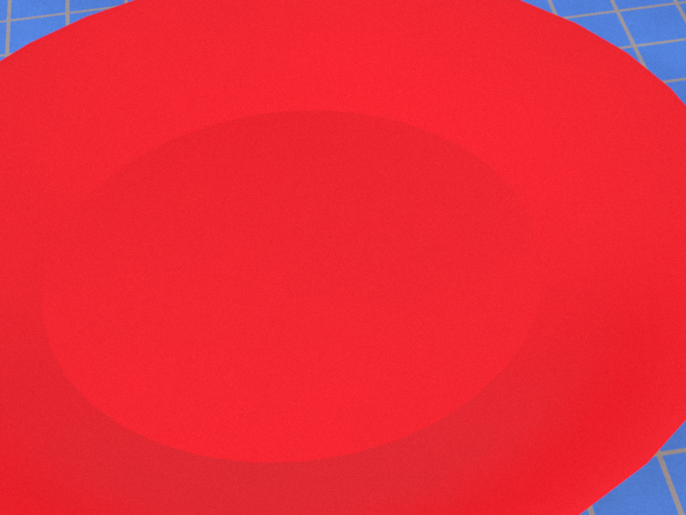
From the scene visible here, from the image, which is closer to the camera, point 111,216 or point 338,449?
point 338,449

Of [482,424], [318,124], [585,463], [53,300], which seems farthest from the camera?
[318,124]

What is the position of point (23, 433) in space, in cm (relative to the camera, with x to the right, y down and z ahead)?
(-7.3, 4.0, 33.8)

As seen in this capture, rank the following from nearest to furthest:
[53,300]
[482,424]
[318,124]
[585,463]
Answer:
1. [585,463]
2. [482,424]
3. [53,300]
4. [318,124]

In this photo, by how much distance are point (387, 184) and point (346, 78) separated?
4.6cm

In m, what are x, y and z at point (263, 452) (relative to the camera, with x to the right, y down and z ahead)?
(-0.018, 0.045, 0.339)

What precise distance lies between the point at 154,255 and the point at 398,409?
0.08 metres

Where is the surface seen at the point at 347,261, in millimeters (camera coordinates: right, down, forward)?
(1, 1, 383)

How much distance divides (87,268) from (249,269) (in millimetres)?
43

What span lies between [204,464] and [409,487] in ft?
0.16

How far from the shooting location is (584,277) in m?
0.37

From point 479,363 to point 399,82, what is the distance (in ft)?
0.36

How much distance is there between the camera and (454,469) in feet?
1.06

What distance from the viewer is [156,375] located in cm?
35.8

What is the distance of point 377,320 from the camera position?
0.37 metres

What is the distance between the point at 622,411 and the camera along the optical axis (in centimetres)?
32.5

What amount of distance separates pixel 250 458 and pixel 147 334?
49 mm

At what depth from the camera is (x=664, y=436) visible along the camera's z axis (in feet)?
1.03

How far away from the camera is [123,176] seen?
413 millimetres

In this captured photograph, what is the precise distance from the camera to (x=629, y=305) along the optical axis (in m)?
0.35

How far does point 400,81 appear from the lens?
1.411 feet

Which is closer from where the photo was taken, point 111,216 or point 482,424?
point 482,424
